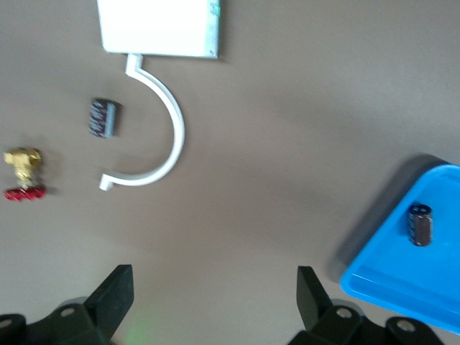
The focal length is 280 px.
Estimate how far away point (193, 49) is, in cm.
31.2
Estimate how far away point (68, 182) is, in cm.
43.3
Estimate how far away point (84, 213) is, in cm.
45.5
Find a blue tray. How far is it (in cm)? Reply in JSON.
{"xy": [412, 280], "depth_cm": 49.4}
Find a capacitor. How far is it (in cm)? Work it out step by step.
Position in the image: (420, 222)
Opposite edges: (420, 204), (420, 246)
Apparent size = 246 - 204 = 42 px
Real size: about 6.6 cm
Distance = focal length * real size / apparent size = 280 * 6.6 / 42 = 44.0 cm
